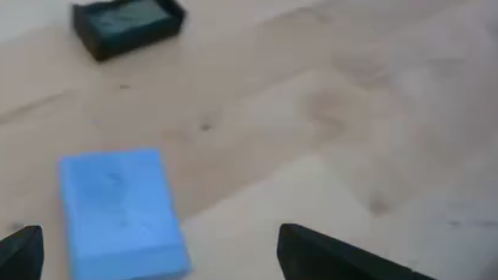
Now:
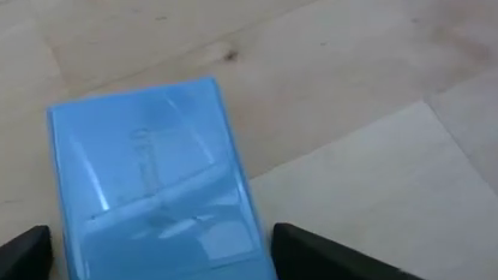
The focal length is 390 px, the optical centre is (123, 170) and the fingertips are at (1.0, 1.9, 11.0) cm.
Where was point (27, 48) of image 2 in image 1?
[77, 123]
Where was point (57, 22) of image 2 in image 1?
[95, 107]
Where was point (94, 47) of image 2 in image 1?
[120, 122]
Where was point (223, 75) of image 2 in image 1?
[201, 139]
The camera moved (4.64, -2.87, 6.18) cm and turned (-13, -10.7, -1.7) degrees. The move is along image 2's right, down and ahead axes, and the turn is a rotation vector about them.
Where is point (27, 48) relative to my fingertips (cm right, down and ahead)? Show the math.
Match in image 1: (77, 123)
Lens distortion: small
Without the rotation = (77, 123) rotated by (13, 10.7, 1.7) degrees = (153, 29)
Parallax in x = 153 - 27 = 126 px
Pixels from centre = 153 - 123 = 30 px
Depth = (focal length * move right - pixels from centre * move ahead) / parallax = (390 * 4.64 - 30 * 6.18) / 126 = (1809.6 - 185.4) / 126 = 1624.2 / 126 = 12.9 cm
Right of the camera = (x - centre x) * depth / focal length = (27 - 123) * 12.9 / 390 = -3.2 cm
Down from the camera = (y - centre y) * depth / focal length = (48 - 170) * 12.9 / 390 = -4.0 cm
From the fingertips = (right, down, depth) - fingertips = (-3.2, -4.0, 12.9) - (1.0, 1.9, 11.0) = (-4.2, -5.9, 1.9) cm
Between the fingers? no
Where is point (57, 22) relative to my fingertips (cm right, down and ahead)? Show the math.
Match in image 1: (95, 107)
Lens distortion: small
Without the rotation = (95, 107) rotated by (13, 10.7, 1.7) degrees = (172, 10)
Parallax in x = 172 - 57 = 115 px
Pixels from centre = 172 - 123 = 49 px
Depth = (focal length * move right - pixels from centre * move ahead) / parallax = (390 * 4.64 - 49 * 6.18) / 115 = (1809.6 - 302.82) / 115 = 1506.78 / 115 = 13.1 cm
Right of the camera = (x - centre x) * depth / focal length = (57 - 123) * 13.1 / 390 = -2.2 cm
Down from the camera = (y - centre y) * depth / focal length = (22 - 170) * 13.1 / 390 = -5.0 cm
From the fingertips = (right, down, depth) - fingertips = (-2.2, -5.0, 13.1) - (1.0, 1.9, 11.0) = (-3.2, -6.9, 2.1) cm
Between the fingers? no
